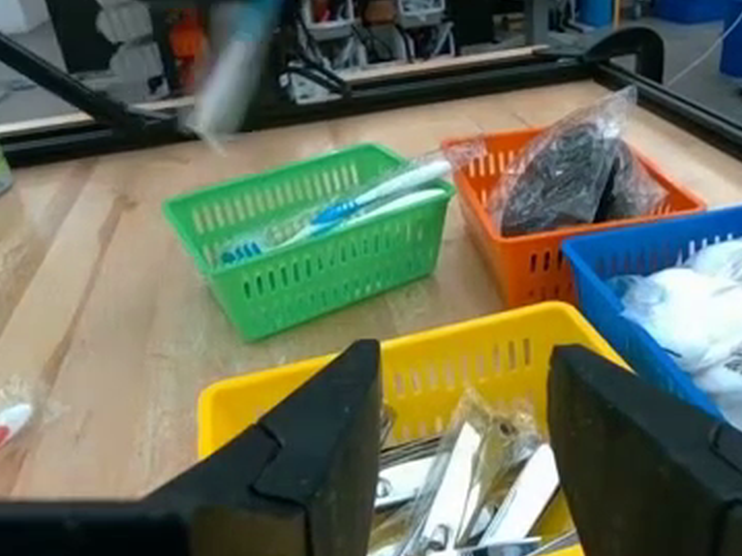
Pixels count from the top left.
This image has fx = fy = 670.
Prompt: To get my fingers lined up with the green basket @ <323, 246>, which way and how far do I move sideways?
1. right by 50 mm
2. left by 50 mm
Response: 2

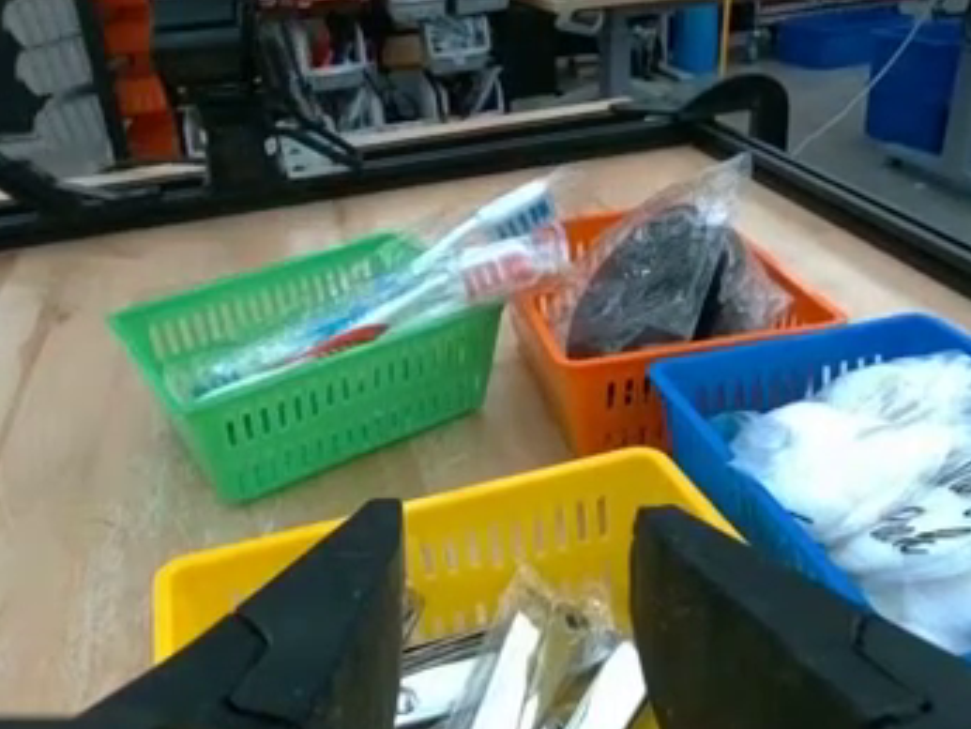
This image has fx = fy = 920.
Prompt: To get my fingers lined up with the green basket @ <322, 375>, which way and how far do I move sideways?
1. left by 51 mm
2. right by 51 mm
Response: 1

